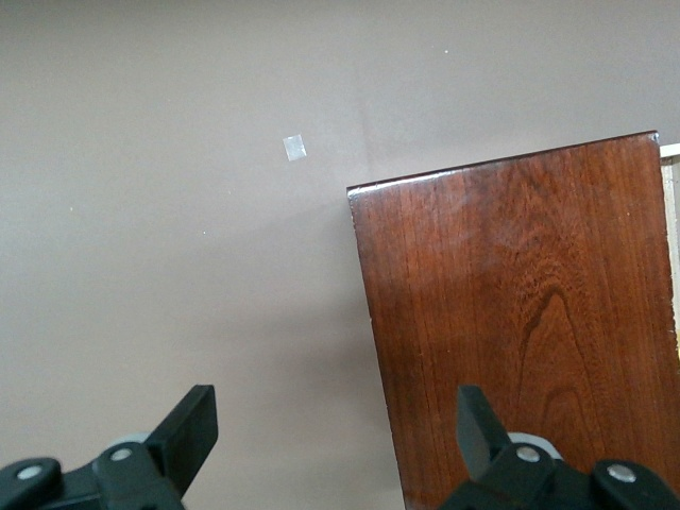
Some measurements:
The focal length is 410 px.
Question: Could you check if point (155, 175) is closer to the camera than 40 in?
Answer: yes

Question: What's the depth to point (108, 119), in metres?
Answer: approx. 0.538 m

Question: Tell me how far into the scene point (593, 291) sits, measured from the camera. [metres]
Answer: approx. 0.344 m

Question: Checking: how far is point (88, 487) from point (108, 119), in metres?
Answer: approx. 0.554 m

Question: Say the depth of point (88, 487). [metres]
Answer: approx. 0.103 m

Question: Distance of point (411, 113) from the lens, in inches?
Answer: approx. 20.9 in

